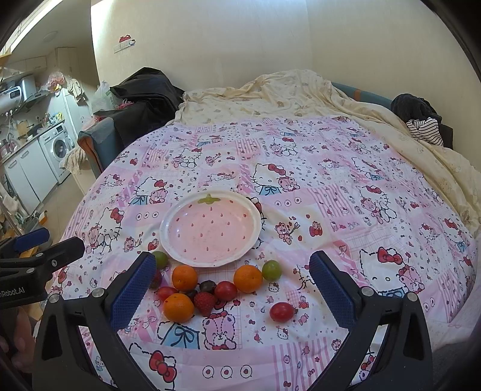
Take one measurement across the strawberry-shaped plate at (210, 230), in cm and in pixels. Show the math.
Physical span ≈ 19.9 cm
Edges: (159, 241), (260, 216)
Span in pixels = √((260 - 159)² + (241 - 216)²) = 104 px
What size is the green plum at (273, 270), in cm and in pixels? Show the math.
Physical span ≈ 3.1 cm
Edges: (261, 270), (282, 270)
Span in pixels = 282 - 261 = 21 px
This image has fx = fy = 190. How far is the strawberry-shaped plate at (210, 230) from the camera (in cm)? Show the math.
Distance from the camera = focal length · physical span / span in pixels = 190 · 19.9 / 104 = 36.4 cm
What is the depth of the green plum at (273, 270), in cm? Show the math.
Distance from the camera = focal length · physical span / span in pixels = 190 · 3.1 / 21 = 28.0 cm
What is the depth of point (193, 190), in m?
0.45
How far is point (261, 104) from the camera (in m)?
1.12
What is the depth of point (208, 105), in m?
1.22
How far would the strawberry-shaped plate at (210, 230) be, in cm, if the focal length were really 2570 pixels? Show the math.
Distance from the camera = focal length · physical span / span in pixels = 2570 · 19.9 / 104 = 491.8 cm
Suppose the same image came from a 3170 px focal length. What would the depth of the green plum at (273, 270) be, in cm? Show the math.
Distance from the camera = focal length · physical span / span in pixels = 3170 · 3.1 / 21 = 468.0 cm
